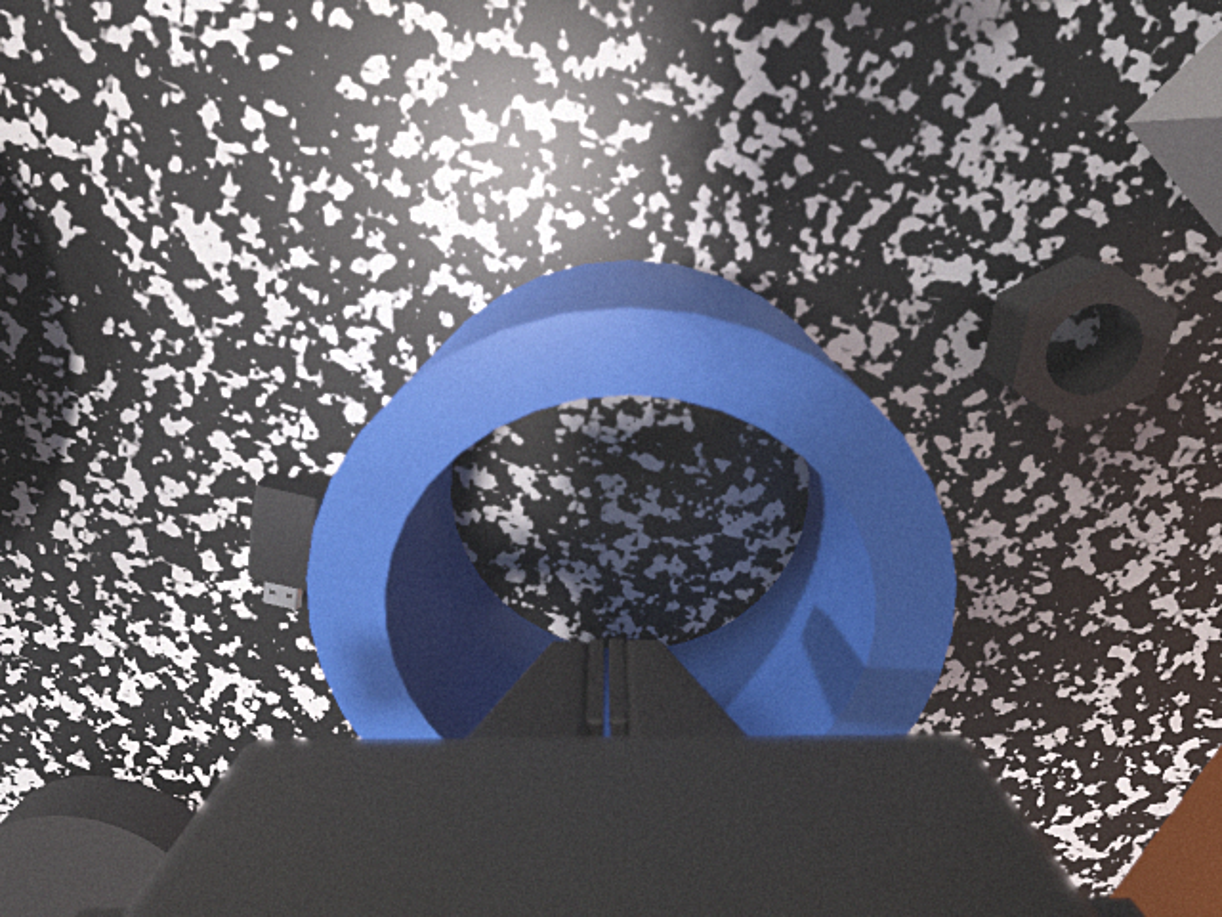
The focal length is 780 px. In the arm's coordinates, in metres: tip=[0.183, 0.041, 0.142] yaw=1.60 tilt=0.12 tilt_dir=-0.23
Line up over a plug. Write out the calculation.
Plug: at (283, 535)
Where the gripper would land: (612, 538)
Error right in the image ≈ -0.068 m
Error up in the image ≈ 0.004 m
Image right, in the arm's axes = (cos(yaw), sin(yaw)) = (cos(1.60), sin(1.60)) = (-0.029, 1.000)
Image up, in the arm's axes = (-sin(yaw), cos(yaw)) = (-1.000, -0.029)
Move = error right · image right + error up · image up = -0.068 · (-0.029, 1.000) + 0.004 · (-1.000, -0.029) = (-0.002, -0.068) m
New position = tip + move = (0.183, 0.041) + (-0.002, -0.068) = (0.181, -0.027) m
Distance to move = √((-0.002)² + (-0.068)²) = 0.068 m
Lined up already (within 0.02 m)? 0.068 ≥ 0.02, so no
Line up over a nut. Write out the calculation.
Nut: at (1112, 356)
Where the gripper would land: (612, 538)
Error right in the image ≈ 0.094 m
Error up in the image ≈ 0.041 m
Image right, in the arm's axes = (cos(yaw), sin(yaw)) = (cos(1.60), sin(1.60)) = (-0.029, 1.000)
Image up, in the arm's axes = (-sin(yaw), cos(yaw)) = (-1.000, -0.029)
Move = error right · image right + error up · image up = 0.094 · (-0.029, 1.000) + 0.041 · (-1.000, -0.029) = (-0.044, 0.093) m
New position = tip + move = (0.183, 0.041) + (-0.044, 0.093) = (0.139, 0.134) m
Distance to move = √((-0.044)² + 0.093²) = 0.103 m
Lined up already (within 0.02 m)? 0.103 ≥ 0.02, so no
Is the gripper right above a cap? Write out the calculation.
Cap: at (84, 845)
Where the gripper would land: (612, 538)
Error right in the image ≈ -0.127 m
Error up in the image ≈ -0.077 m
Image right, in the arm's axes = (cos(yaw), sin(yaw)) = (cos(1.60), sin(1.60)) = (-0.029, 1.000)
Image up, in the arm's axes = (-sin(yaw), cos(yaw)) = (-1.000, -0.029)
Move = error right · image right + error up · image up = -0.127 · (-0.029, 1.000) + (-0.077) · (-1.000, -0.029) = (0.081, -0.125) m
New position = tip + move = (0.183, 0.041) + (0.081, -0.125) = (0.264, -0.084) m
Distance to move = √(0.081² + (-0.125)²) = 0.149 m
Lined up (within 0.02 m)? 0.149 ≥ 0.02, so no
